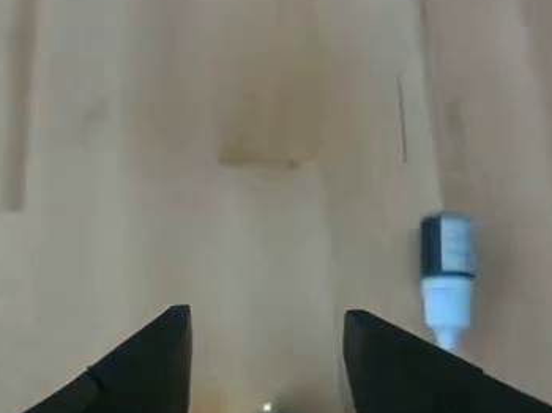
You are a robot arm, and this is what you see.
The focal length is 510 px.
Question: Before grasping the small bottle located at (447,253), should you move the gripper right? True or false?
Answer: true

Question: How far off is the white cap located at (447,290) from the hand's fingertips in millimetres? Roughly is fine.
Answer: 101 millimeters

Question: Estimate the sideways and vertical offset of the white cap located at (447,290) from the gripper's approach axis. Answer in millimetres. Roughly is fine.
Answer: 70 millimeters to the right, 24 millimeters down

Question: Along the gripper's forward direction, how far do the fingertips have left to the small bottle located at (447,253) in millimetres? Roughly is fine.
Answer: 75 millimeters

